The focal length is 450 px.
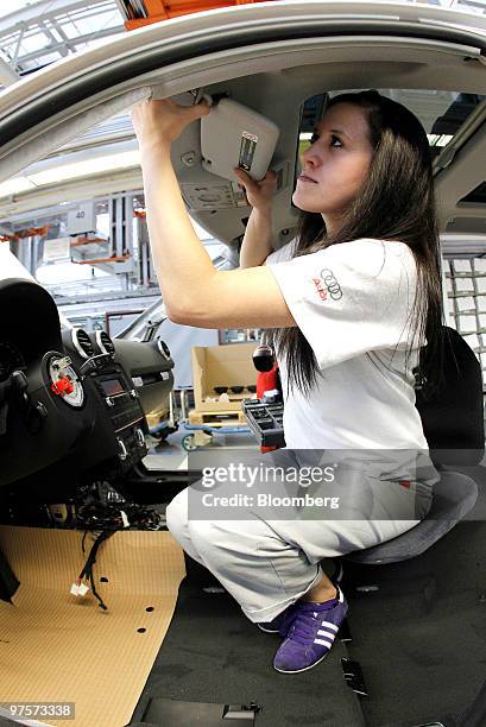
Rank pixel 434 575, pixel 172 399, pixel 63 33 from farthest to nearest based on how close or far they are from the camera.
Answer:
pixel 172 399, pixel 63 33, pixel 434 575

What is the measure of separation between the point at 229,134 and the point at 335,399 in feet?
2.16

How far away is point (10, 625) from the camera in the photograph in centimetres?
141

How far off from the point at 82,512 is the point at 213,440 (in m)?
3.33

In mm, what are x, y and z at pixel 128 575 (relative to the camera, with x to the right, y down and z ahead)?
(-390, 724, 1544)

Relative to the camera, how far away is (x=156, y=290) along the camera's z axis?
24.5 feet

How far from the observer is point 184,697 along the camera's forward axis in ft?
3.54

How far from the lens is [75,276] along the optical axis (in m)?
8.29

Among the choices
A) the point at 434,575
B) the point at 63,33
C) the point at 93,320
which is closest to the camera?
the point at 434,575

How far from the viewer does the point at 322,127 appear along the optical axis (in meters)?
0.99

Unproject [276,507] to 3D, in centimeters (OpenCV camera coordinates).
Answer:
(8, 35, 108)

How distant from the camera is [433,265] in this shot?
0.94 meters

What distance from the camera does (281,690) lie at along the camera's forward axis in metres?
1.07

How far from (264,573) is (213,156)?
1022 millimetres

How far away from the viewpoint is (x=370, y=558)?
1.06 metres

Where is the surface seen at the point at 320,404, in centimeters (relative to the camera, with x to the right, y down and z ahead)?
(18, 10, 105)

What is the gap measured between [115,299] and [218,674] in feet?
23.5

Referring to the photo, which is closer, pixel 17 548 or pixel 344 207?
pixel 344 207

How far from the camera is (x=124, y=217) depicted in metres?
5.38

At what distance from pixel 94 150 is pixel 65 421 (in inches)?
69.0

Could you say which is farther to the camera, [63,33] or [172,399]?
[172,399]

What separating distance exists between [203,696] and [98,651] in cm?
37

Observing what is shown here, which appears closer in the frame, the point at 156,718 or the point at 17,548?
the point at 156,718
